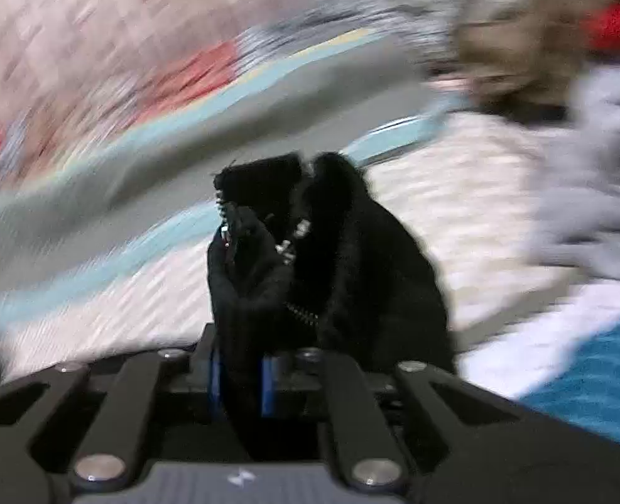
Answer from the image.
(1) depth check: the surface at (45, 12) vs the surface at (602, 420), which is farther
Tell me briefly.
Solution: The surface at (45, 12), by depth.
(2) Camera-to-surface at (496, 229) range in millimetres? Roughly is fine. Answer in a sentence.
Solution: Its depth is about 327 mm.
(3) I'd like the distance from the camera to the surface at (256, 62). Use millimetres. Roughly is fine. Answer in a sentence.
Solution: I'd estimate 892 mm.
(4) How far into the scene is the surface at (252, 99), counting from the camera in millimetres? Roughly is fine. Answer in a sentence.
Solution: It's about 712 mm away.
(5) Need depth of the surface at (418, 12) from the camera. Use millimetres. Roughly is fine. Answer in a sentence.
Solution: It's roughly 807 mm from the lens.
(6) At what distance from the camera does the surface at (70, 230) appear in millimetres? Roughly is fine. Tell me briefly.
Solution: 713 mm.
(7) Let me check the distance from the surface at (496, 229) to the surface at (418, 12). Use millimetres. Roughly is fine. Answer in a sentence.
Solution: My estimate is 654 mm.
